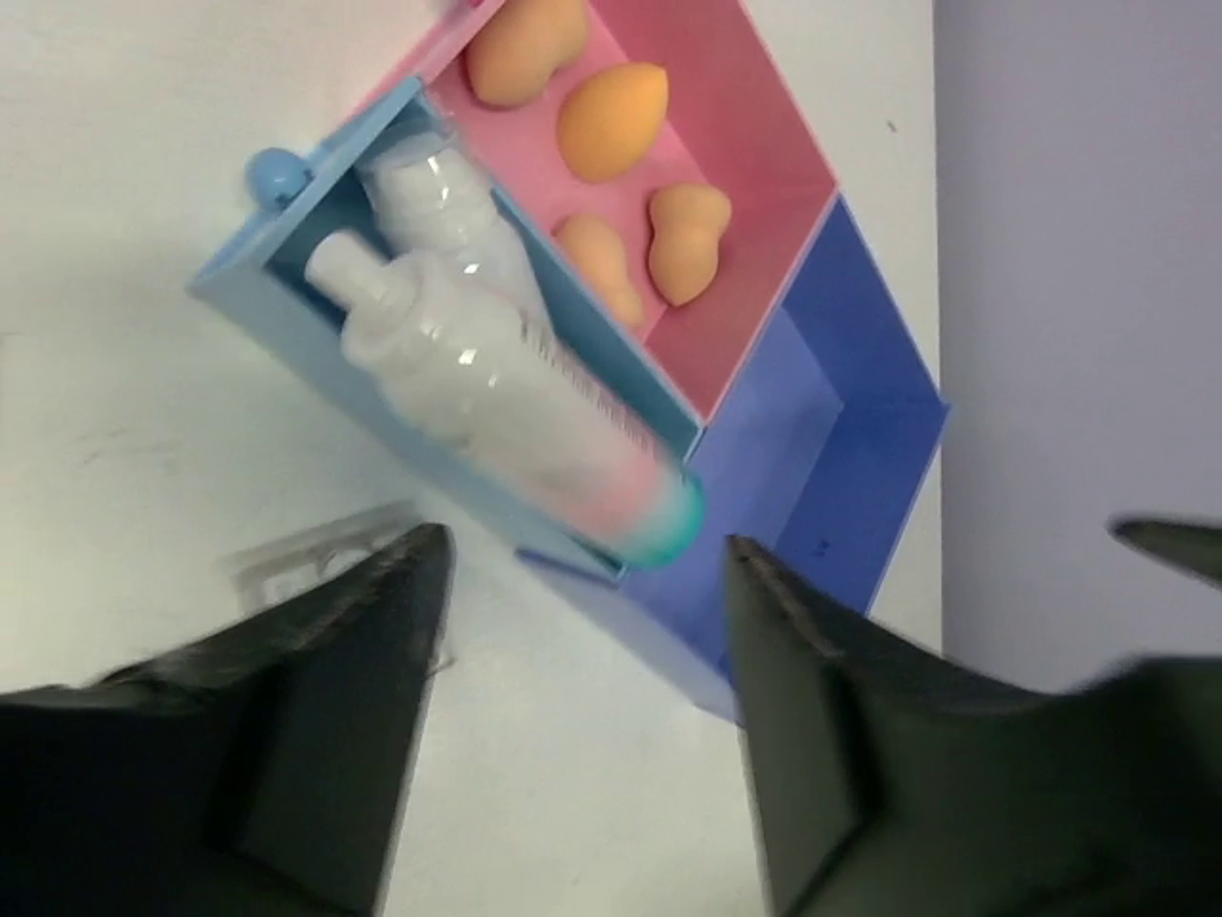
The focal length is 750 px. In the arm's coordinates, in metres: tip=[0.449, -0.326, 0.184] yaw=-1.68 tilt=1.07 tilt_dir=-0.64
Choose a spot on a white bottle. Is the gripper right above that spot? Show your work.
White bottle: at (482, 381)
Spot straight below the gripper: (288, 499)
Offset right in the image ≈ 0.009 m
Offset up in the image ≈ 0.037 m
Image right, in the arm's axes = (cos(yaw), sin(yaw)) = (cos(-1.68), sin(-1.68)) = (-0.109, -0.994)
Image up, in the arm's axes = (-sin(yaw), cos(yaw)) = (0.994, -0.109)
Move = offset right × image right + offset up × image up = 0.009 × (-0.109, -0.994) + 0.037 × (0.994, -0.109) = (0.036, -0.013) m
Goal = tip + move = (0.449, -0.326) + (0.036, -0.013) = (0.485, -0.339) m
Distance to move = √(0.036² + (-0.013)²) = 0.038 m
Lined up (within 0.02 m)? 0.038 ≥ 0.02, so no
